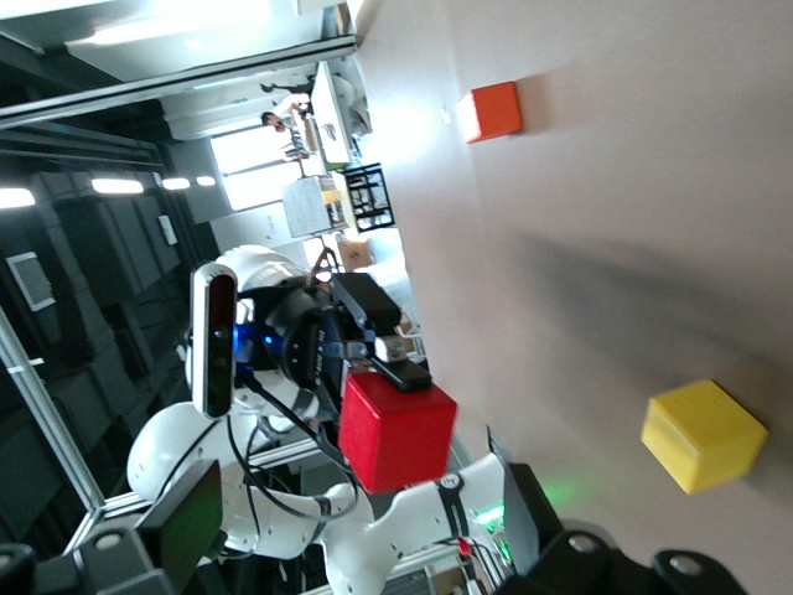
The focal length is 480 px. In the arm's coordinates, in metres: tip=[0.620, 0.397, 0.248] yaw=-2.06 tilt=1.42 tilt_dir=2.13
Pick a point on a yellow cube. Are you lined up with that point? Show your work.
Yellow cube: pixel (700, 434)
Spot straight below the gripper: right of the picture
Gap right in the picture ≈ 0.031 m (measured parallel to the ground, though from here the point appears left of the landing spot)
Gap up in the picture ≈ -0.139 m
Picture right, in the arm's axes = (cos(yaw), sin(yaw)) = (cos(-2.06), sin(-2.06)) = (-0.470, -0.883)
Picture up, in the arm's axes = (-sin(yaw), cos(yaw)) = (0.883, -0.470)
Move = gap right × picture right + gap up × picture up = 0.031 × (-0.470, -0.883) + (-0.139) × (0.883, -0.470) = (-0.137, 0.038) m
Goal = tip + move = (0.620, 0.397) + (-0.137, 0.038) = (0.483, 0.435) m
Length of the move = √((-0.137)² + 0.038²) = 0.142 m
Lined up (within 0.02 m)? 0.142 ≥ 0.02, so no
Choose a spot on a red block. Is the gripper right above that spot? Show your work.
Red block: pixel (394, 430)
Spot straight below the gripper: right of the picture
Gap right in the picture ≈ -0.019 m
Gap up in the picture ≈ -0.050 m
Picture right, in the arm's axes = (cos(yaw), sin(yaw)) = (cos(-2.06), sin(-2.06)) = (-0.470, -0.883)
Picture up, in the arm's axes = (-sin(yaw), cos(yaw)) = (0.883, -0.470)
Move = gap right × picture right + gap up × picture up = -0.019 × (-0.470, -0.883) + (-0.050) × (0.883, -0.470) = (-0.035, 0.040) m
Goal = tip + move = (0.620, 0.397) + (-0.035, 0.040) = (0.585, 0.437) m
Length of the move = √((-0.035)² + 0.040²) = 0.053 m
Lined up (within 0.02 m)? 0.053 ≥ 0.02, so no
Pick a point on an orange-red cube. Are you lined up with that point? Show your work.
Orange-red cube: pixel (492, 112)
Spot straight below the gripper: right of the picture
Gap right in the picture ≈ -0.324 m
Gap up in the picture ≈ -0.204 m
Picture right, in the arm's axes = (cos(yaw), sin(yaw)) = (cos(-2.06), sin(-2.06)) = (-0.470, -0.883)
Picture up, in the arm's axes = (-sin(yaw), cos(yaw)) = (0.883, -0.470)
Move = gap right × picture right + gap up × picture up = -0.324 × (-0.470, -0.883) + (-0.204) × (0.883, -0.470) = (-0.028, 0.382) m
Goal = tip + move = (0.620, 0.397) + (-0.028, 0.382) = (0.592, 0.779) m
Length of the move = √((-0.028)² + 0.382²) = 0.383 m
Lined up (within 0.02 m)? 0.383 ≥ 0.02, so no
